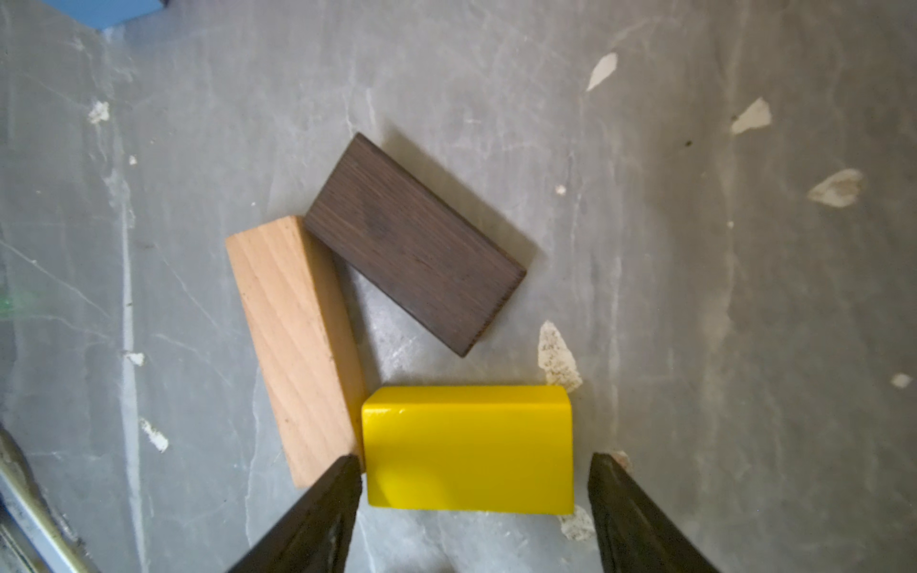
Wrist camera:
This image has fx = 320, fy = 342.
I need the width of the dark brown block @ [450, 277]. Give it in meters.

About 0.028 meters, judging by the image.

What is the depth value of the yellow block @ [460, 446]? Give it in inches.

3.6 inches or so.

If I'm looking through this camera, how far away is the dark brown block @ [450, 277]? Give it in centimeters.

It's 8.7 centimeters away.

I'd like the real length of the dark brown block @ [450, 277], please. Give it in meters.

It measures roughly 0.057 meters.

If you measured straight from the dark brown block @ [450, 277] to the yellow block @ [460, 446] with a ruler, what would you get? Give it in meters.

Best guess: 0.044 meters.

